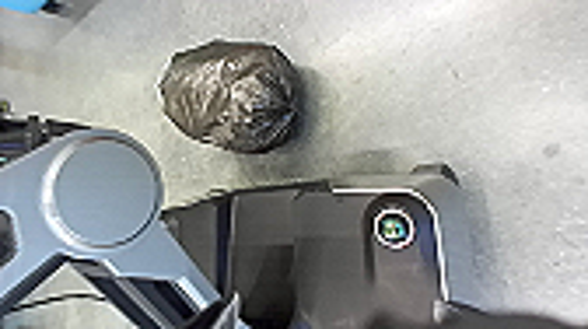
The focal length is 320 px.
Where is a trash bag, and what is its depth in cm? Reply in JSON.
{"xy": [229, 85], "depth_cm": 68.2}
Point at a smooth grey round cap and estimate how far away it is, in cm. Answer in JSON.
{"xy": [103, 187], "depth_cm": 31.4}
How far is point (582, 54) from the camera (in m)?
0.54
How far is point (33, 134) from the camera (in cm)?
53.8
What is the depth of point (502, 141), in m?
0.59
